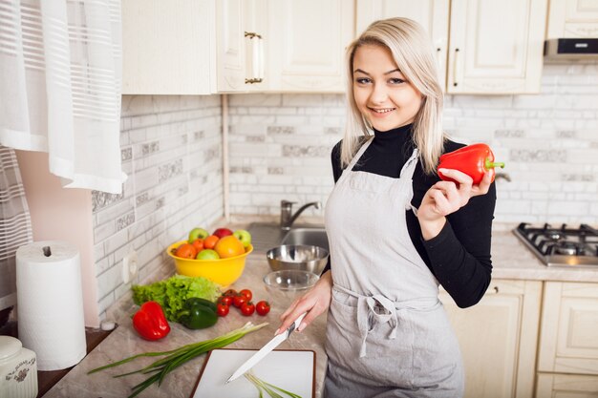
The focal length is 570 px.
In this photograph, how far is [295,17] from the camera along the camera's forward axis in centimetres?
241

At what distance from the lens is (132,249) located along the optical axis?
6.18 feet

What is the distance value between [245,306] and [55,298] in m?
0.60

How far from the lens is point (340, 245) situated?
1572 mm

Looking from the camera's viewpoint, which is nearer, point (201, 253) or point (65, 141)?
point (65, 141)

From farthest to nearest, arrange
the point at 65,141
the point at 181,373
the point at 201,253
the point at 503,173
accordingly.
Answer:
1. the point at 503,173
2. the point at 201,253
3. the point at 181,373
4. the point at 65,141

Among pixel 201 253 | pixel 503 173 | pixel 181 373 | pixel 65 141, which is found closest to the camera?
pixel 65 141

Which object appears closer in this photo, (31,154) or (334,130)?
(31,154)

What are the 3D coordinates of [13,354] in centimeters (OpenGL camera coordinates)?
(-62, -34, -123)

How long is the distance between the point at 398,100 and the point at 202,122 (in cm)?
138

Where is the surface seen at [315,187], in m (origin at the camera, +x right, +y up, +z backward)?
(0.09, 0.06, -3.03)

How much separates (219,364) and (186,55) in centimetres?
81

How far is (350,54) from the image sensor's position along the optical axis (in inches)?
63.2

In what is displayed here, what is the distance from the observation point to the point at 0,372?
119 centimetres

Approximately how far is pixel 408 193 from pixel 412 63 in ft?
1.09

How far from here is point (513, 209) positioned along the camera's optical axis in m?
2.90

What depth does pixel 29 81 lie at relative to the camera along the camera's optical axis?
111 centimetres

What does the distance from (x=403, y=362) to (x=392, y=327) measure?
96 millimetres

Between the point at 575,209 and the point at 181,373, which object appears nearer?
the point at 181,373

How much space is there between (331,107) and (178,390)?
1.87m

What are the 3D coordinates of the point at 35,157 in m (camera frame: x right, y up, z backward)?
(-0.72, 0.12, -1.56)

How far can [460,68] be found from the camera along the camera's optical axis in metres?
2.40

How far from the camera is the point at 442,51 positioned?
7.80ft
